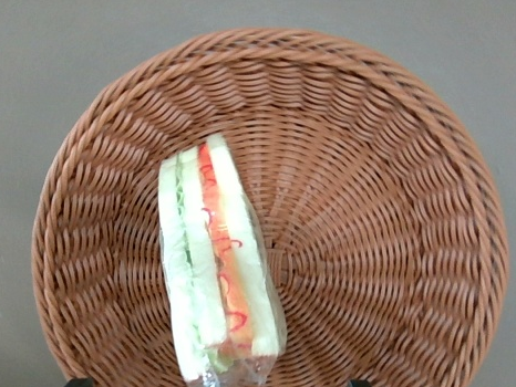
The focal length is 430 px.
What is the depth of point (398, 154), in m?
0.28
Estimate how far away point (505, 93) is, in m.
0.29
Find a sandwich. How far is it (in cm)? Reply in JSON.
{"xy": [217, 268], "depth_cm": 21.5}
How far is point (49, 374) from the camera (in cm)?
33.9
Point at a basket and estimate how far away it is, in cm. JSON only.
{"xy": [396, 254], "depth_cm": 30.3}
